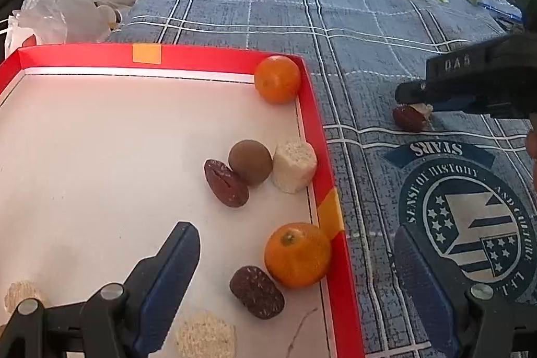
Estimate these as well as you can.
| the small orange at x=299, y=250_width | 0.03 metres. |
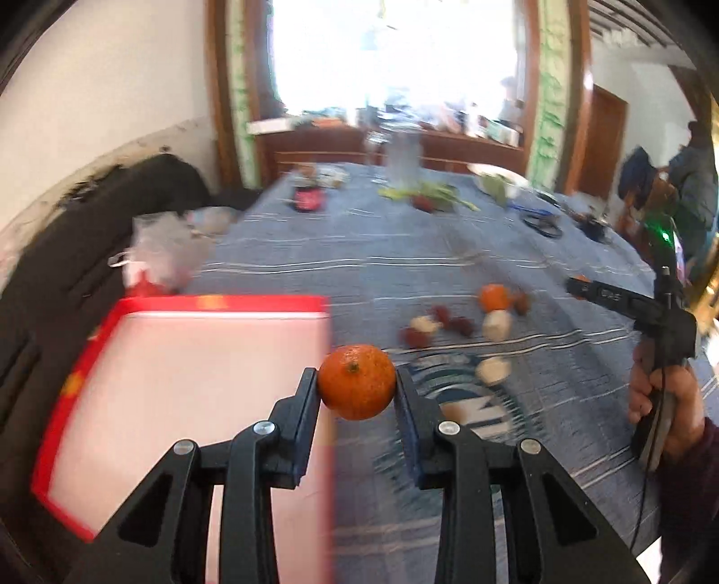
| the large orange at x=355, y=378_width | 0.03 metres. |
